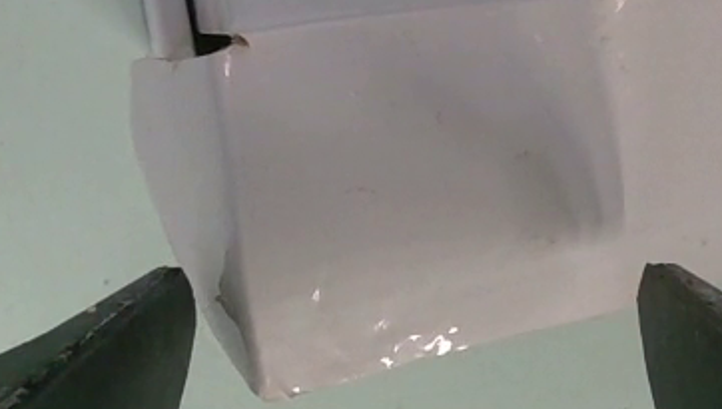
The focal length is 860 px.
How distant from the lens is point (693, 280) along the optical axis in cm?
12.7

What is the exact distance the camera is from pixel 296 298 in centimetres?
14.2

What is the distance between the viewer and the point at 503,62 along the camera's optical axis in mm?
145

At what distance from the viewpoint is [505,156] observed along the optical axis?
0.486 ft

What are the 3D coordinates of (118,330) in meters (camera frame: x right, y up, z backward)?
(-0.032, -0.016, -0.116)

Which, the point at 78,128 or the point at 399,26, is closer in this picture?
the point at 399,26

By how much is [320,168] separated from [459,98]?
0.087 feet

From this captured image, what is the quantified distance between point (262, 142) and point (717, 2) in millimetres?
89

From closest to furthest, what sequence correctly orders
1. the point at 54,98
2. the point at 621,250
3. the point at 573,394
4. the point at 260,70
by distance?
1. the point at 260,70
2. the point at 621,250
3. the point at 54,98
4. the point at 573,394

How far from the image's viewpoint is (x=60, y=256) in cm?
23.4

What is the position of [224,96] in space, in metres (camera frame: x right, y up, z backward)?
(-0.020, 0.016, -0.131)

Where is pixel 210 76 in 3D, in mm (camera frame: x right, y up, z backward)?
(-23, 19, -131)

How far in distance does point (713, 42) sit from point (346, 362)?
90 millimetres

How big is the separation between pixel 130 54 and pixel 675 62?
141 mm

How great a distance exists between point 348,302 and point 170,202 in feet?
0.35

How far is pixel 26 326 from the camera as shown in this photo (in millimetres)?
235

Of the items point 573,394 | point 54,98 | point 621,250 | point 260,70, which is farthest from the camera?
point 573,394

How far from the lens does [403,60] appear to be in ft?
0.46

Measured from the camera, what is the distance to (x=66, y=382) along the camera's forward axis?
100 millimetres

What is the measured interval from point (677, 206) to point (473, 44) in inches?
2.13

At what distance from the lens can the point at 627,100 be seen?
0.15 metres

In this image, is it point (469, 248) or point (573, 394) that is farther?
point (573, 394)

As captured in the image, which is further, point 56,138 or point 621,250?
point 56,138
